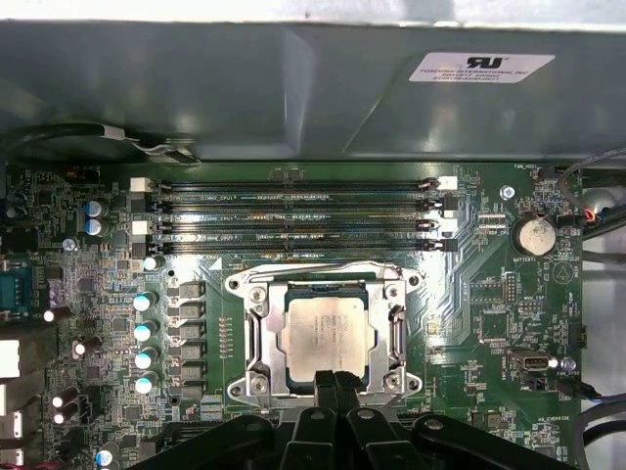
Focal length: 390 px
<question>How far is the cpu cover seen at (258, 338) from me, looking through this camera?</question>
<answer>approx. 0.198 m</answer>
<question>Please compute the straight-line distance between the green motherboard seen at (489, 323) and the cpu cover seen at (258, 338).</question>
<answer>approx. 0.124 m</answer>
<question>Tell me how far into the scene the green motherboard seen at (489, 323) sits, measured from the camera.</question>
<answer>approx. 0.210 m</answer>
